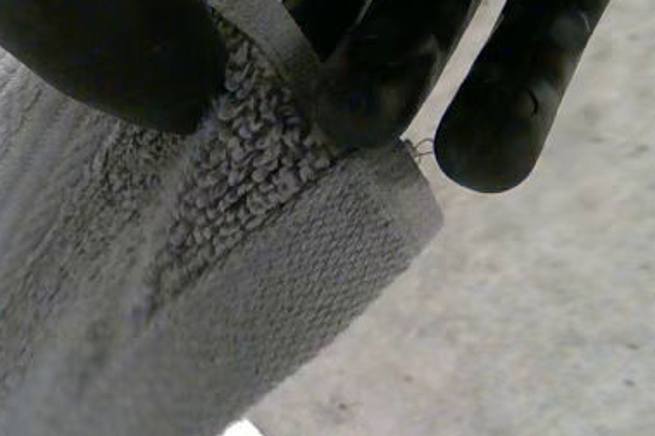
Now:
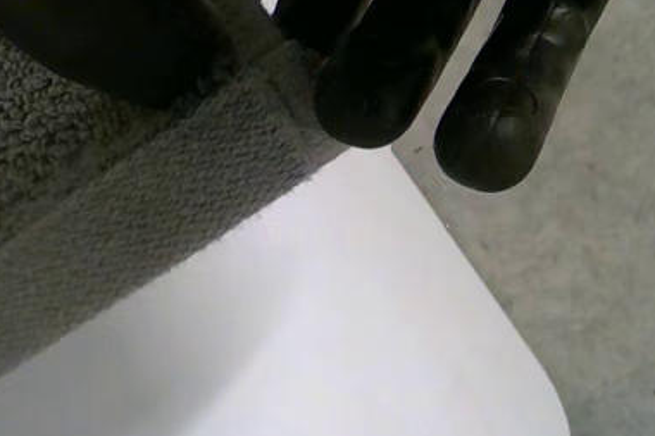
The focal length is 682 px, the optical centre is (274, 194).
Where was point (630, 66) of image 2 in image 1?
out of view
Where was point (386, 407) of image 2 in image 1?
out of view
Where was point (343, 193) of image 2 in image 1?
out of view
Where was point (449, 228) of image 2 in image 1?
out of view
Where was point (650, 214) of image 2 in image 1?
out of view
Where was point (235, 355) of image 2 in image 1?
out of view
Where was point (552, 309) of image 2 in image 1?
out of view
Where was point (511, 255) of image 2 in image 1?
out of view
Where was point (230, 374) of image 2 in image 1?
out of view
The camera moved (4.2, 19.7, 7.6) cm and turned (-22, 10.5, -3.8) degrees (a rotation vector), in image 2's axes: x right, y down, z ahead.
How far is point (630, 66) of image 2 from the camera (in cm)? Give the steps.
Match in image 1: out of view, so can't triangulate
Depth ≈ 49.6 cm
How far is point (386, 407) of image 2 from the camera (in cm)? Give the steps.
Match in image 1: out of view, so can't triangulate
Depth ≈ 34.4 cm
